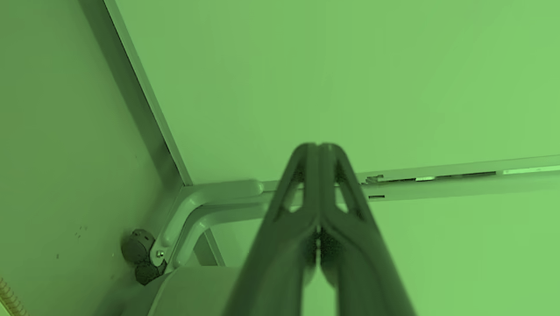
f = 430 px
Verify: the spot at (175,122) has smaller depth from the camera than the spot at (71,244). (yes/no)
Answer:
No
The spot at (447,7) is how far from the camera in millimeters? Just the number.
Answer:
723
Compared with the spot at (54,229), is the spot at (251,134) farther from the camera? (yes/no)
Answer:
Yes
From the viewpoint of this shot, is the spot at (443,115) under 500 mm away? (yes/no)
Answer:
No
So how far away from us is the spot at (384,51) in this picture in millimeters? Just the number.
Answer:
784
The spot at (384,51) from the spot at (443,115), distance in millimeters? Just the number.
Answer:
183
